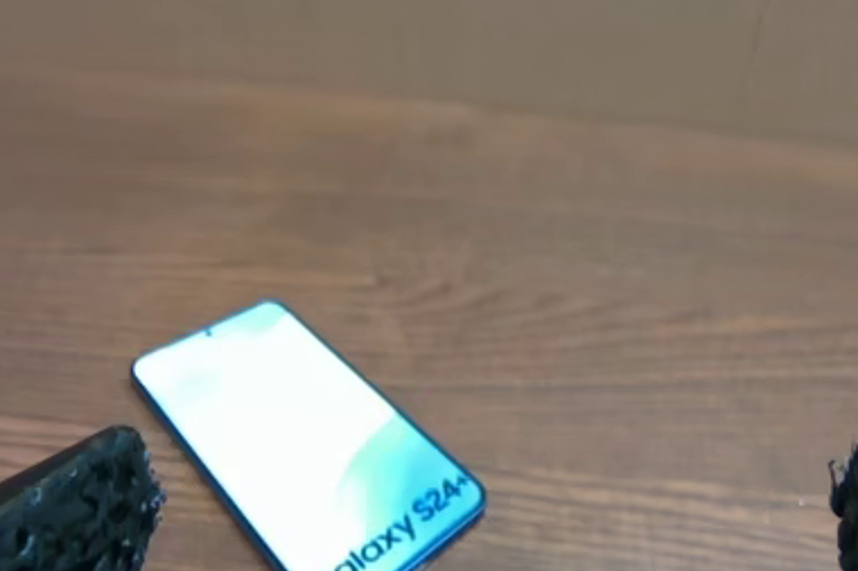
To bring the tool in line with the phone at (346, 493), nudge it left.
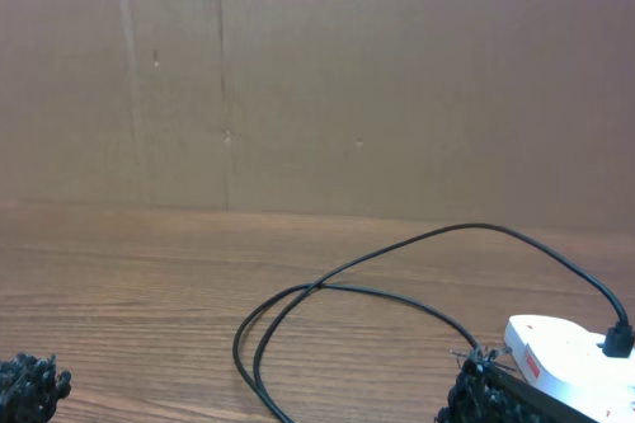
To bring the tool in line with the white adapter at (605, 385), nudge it right.
